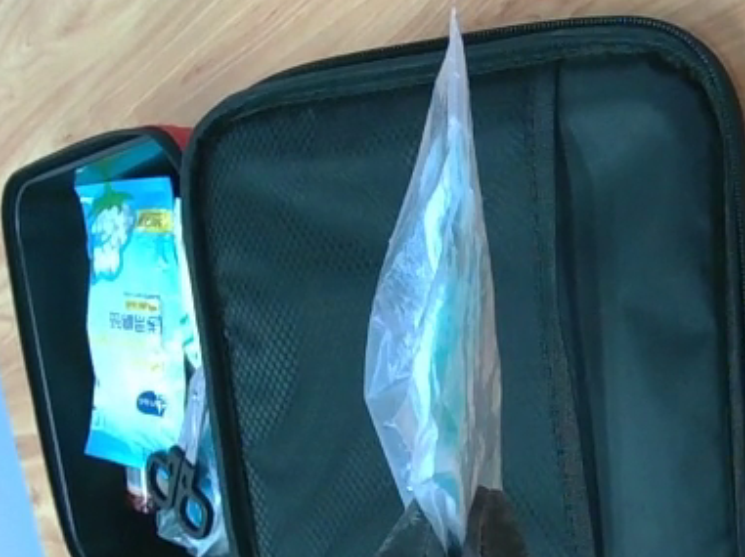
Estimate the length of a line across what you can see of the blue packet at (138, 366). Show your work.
True size ≈ 17.3 cm
Endpoints: (131, 181), (142, 468)
Size in the image = √((142 − 131)² + (468 − 181)²) = 287 px
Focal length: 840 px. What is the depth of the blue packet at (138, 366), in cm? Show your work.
Distance from the camera = focal length × true size ÷ size in the image = 840 × 17.3 ÷ 287 = 50.6 cm
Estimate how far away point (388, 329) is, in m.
0.14
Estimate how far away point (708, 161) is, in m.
0.28
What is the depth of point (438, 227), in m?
0.14
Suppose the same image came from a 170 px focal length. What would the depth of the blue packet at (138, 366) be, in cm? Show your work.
Distance from the camera = focal length × true size ÷ size in the image = 170 × 17.3 ÷ 287 = 10.2 cm
